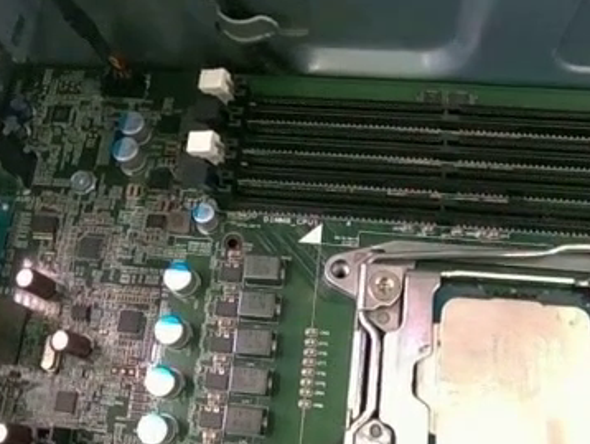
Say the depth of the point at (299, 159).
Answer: Depth: 198 mm.
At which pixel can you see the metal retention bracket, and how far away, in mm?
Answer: (401, 334), 174 mm
